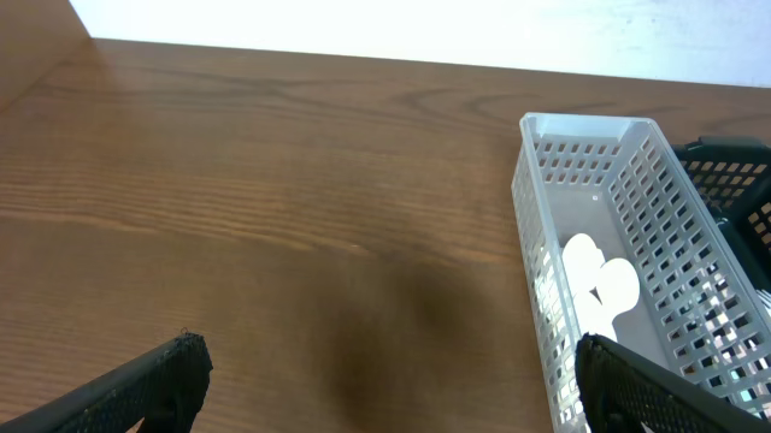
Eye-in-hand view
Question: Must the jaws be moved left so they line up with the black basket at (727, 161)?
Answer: No.

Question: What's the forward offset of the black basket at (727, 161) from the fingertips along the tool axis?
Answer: ~267 millimetres.

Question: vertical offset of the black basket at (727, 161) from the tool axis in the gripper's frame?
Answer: 37 millimetres down.

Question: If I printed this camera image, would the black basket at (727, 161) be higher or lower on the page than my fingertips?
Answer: Higher.

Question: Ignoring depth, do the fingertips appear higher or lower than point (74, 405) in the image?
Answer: Higher.

